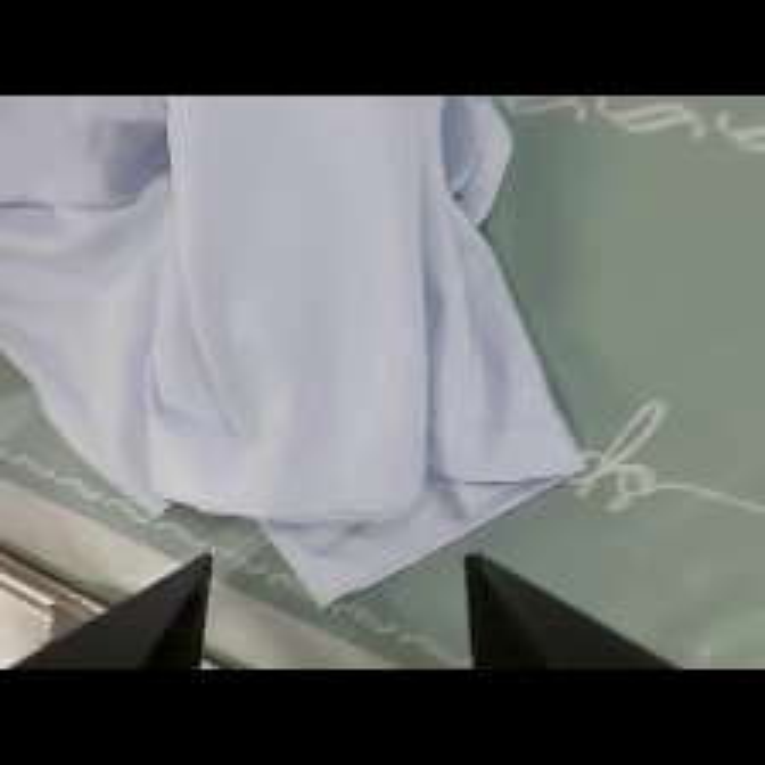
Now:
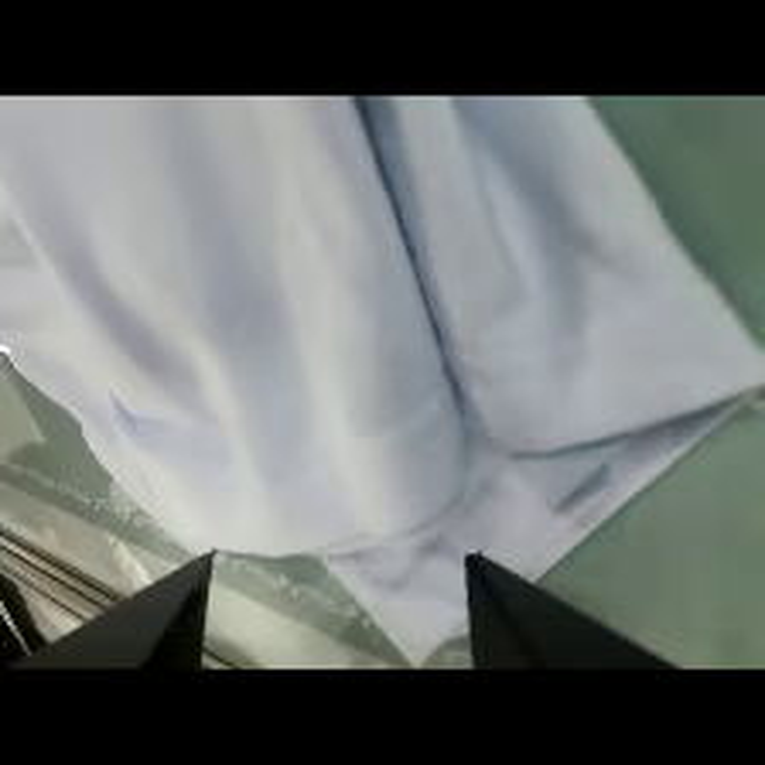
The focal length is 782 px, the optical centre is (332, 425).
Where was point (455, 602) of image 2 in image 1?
[355, 564]
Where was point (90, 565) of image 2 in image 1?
out of view
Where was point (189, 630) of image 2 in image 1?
on the gripper
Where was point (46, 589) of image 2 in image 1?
out of view
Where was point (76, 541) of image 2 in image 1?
out of view
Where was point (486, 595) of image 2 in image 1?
on the gripper
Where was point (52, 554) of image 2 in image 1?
out of view
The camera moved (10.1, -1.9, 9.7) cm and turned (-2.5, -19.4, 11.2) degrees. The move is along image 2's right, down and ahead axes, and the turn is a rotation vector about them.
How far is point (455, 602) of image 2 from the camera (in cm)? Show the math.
In image 1: (355, 564)
Lens distortion: small
With the camera's turn undone = (355, 564) rotated by (2.5, 19.4, -11.2) degrees = (657, 503)
Parallax in x = 657 - 455 = 202 px
Pixels from centre = 657 - 332 = 325 px
Depth = (focal length * move right - pixels from centre * move ahead) / parallax = (782 * 10.1 - 325 * 9.7) / 202 = (7898.2 - 3152.5) / 202 = 4745.7 / 202 = 23.5 cm
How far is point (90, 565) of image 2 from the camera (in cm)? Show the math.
In image 1: out of view, so can't triangulate
Depth ≈ 43.6 cm
